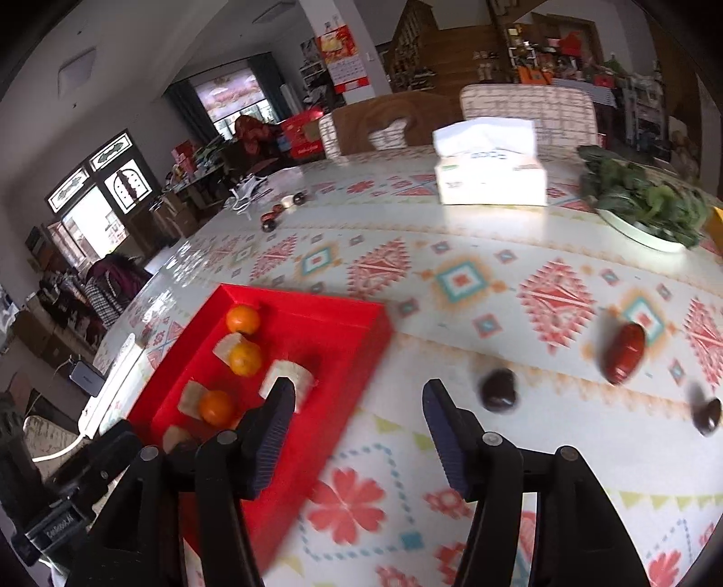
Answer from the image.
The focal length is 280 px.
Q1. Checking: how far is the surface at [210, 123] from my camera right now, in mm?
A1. 3869

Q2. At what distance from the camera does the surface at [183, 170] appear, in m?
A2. 3.284

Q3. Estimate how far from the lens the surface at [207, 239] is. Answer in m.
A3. 0.612

